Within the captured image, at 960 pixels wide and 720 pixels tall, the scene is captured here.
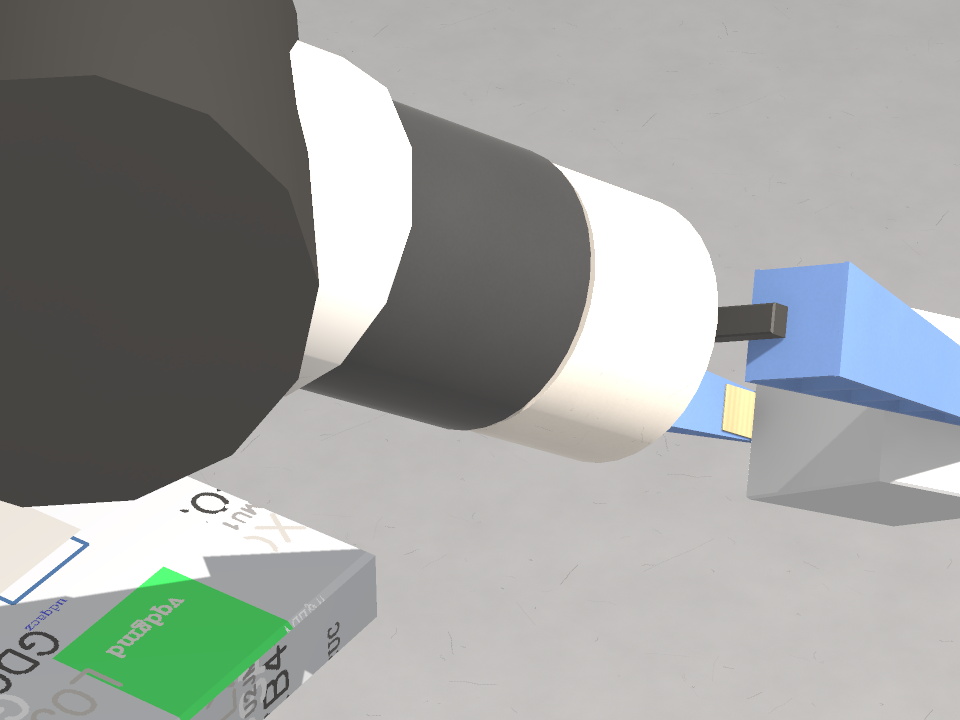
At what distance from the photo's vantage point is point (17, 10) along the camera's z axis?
0.702m

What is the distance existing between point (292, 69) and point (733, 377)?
1799 mm

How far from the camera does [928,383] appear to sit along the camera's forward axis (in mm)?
892

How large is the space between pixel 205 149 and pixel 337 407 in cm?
182.9

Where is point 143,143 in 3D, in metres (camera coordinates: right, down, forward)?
(-0.069, -0.044, 0.690)

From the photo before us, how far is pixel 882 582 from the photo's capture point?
2.345 metres

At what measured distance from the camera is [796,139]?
2833 millimetres

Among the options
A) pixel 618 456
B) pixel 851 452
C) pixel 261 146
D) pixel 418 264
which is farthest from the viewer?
pixel 851 452

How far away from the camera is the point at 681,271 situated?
859 millimetres

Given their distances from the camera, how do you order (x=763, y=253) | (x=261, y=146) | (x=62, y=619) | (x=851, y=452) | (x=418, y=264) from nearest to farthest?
(x=261, y=146) < (x=418, y=264) < (x=851, y=452) < (x=62, y=619) < (x=763, y=253)

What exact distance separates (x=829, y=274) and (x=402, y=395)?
0.381 feet

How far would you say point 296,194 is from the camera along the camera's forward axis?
0.712 m

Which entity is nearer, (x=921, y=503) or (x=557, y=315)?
(x=557, y=315)

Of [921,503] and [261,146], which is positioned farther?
[921,503]

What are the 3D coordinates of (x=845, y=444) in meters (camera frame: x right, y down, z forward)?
(0.103, 0.024, 0.949)

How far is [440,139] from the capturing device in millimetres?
806

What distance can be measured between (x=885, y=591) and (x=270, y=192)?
5.514ft

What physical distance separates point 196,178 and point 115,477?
0.078m

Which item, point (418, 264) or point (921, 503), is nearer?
point (418, 264)

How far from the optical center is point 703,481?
8.009 feet

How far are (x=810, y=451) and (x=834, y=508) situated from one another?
33 millimetres

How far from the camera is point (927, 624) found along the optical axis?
2307 millimetres

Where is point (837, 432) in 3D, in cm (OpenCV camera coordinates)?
(10.1, 2.0, 95.4)
